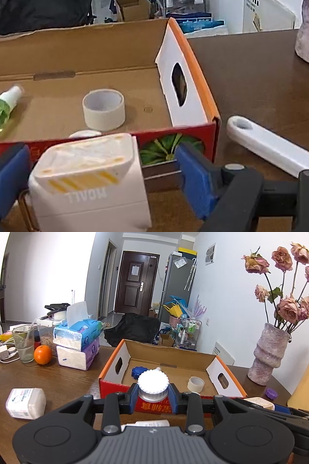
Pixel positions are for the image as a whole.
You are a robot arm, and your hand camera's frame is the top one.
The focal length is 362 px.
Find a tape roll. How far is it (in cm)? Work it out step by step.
Location: (102, 108)
Endpoints: (83, 112), (125, 109)
Span in pixels = √((125 − 83)² + (112 − 109)²) = 42 px
Actual span ≈ 4.5 cm
Depth = focal length × actual span / span in pixels = 362 × 4.5 / 42 = 38.8 cm
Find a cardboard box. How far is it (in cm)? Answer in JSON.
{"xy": [53, 37], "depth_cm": 47.3}
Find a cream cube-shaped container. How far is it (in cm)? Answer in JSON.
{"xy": [92, 204], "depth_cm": 11.1}
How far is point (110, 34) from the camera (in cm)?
47.1
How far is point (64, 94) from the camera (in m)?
0.458
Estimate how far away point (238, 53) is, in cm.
50.9
